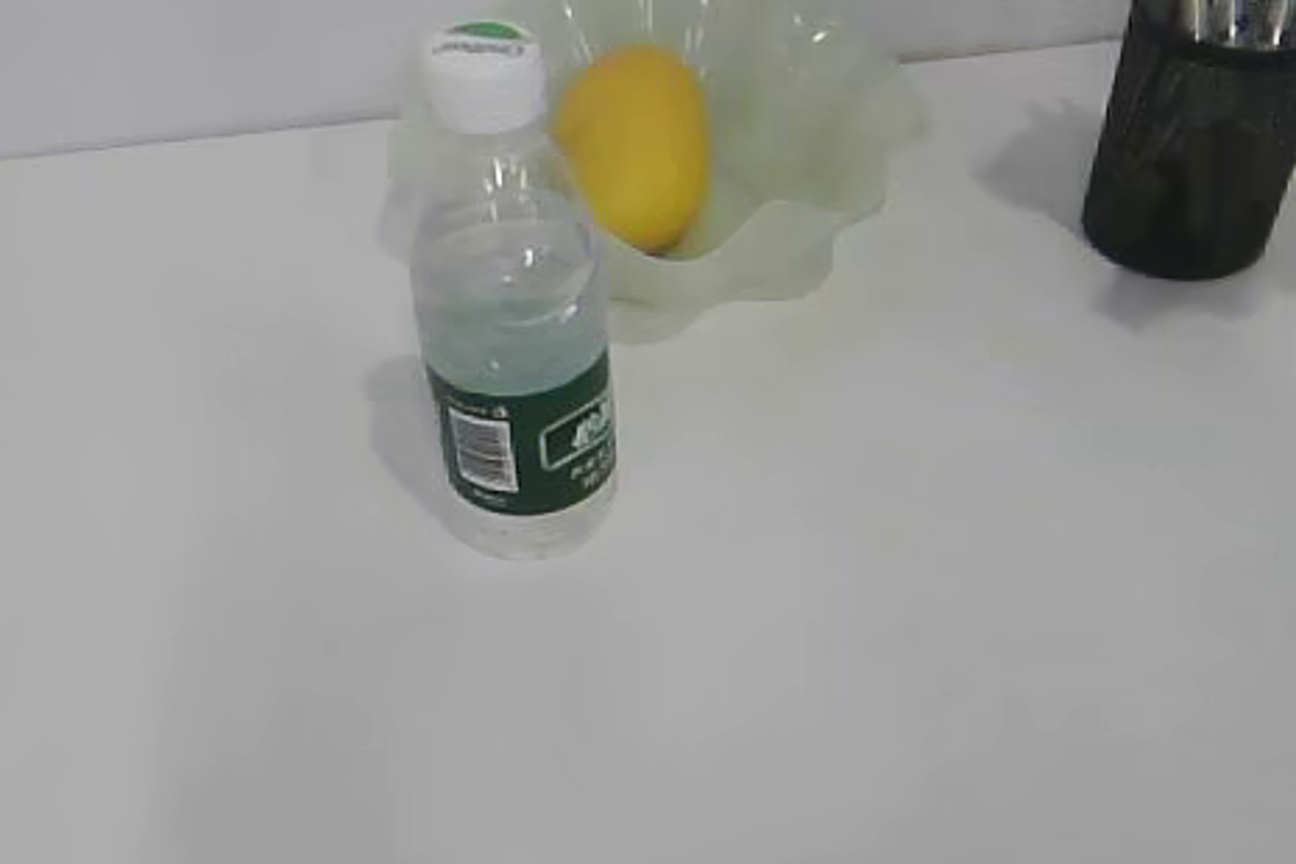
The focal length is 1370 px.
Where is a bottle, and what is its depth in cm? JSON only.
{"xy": [505, 257], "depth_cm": 39.5}
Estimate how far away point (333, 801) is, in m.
0.414
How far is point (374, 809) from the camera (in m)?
0.412
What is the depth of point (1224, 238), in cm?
55.8
